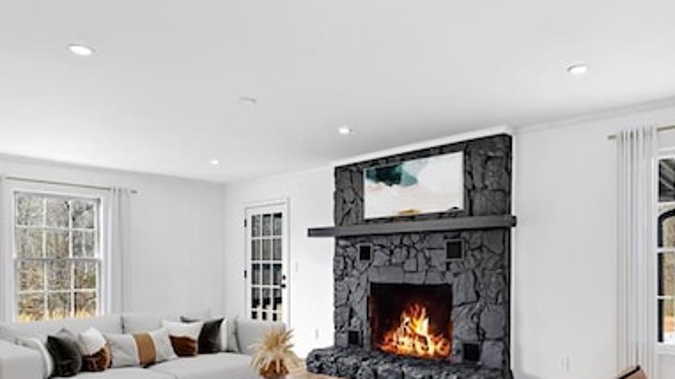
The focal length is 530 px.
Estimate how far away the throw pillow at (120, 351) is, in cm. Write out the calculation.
Edges: (122, 334), (122, 367)
Real span ≈ 29.3 cm
Apparent span = 367 - 334 = 33 px
Distance = focal length × real span / apparent span = 530 × 29.3 / 33 = 470.6 cm
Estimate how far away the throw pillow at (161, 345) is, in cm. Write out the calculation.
Edges: (158, 327), (167, 361)
Real span ≈ 31.8 cm
Apparent span = √((167 - 158)² + (361 - 327)²) = 35 px
Distance = focal length × real span / apparent span = 530 × 31.8 / 35 = 481.5 cm
